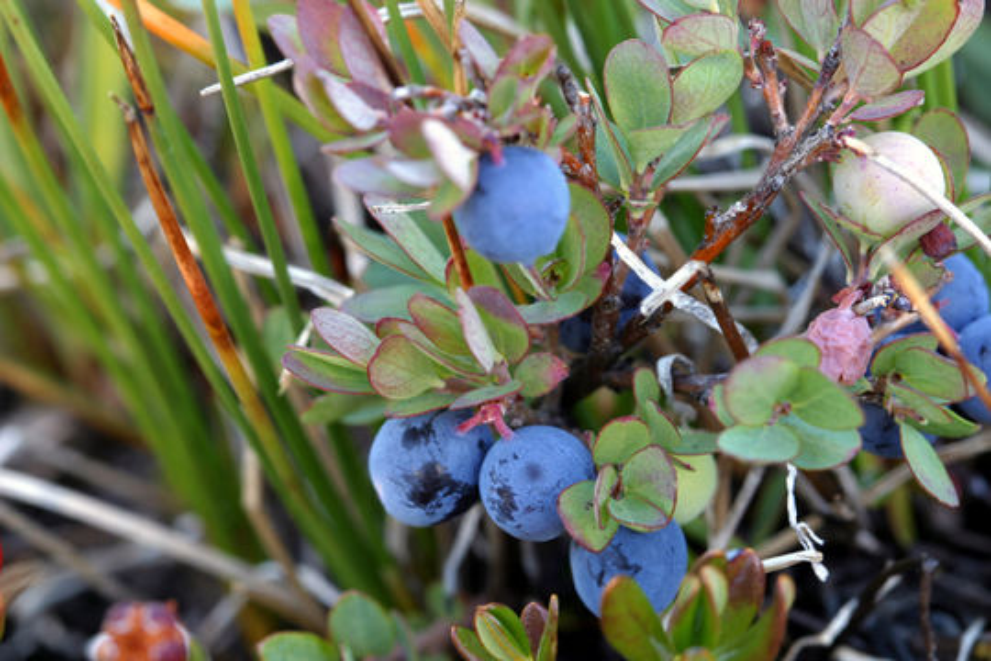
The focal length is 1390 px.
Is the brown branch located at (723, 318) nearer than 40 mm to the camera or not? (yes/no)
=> No
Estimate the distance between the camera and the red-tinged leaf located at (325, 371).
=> I'd estimate 95 mm.
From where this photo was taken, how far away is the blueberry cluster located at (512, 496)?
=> The camera is 89 mm from the blueberry cluster located at (512, 496).
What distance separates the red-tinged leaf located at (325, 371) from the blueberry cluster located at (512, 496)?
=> Roughly 16 mm in a straight line.
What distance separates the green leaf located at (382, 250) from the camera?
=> 98 mm or so.
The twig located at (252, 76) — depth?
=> 100 mm, roughly.
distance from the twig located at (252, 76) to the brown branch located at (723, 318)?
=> About 38 mm, straight-line.
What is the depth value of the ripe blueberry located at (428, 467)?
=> Its depth is about 92 mm.
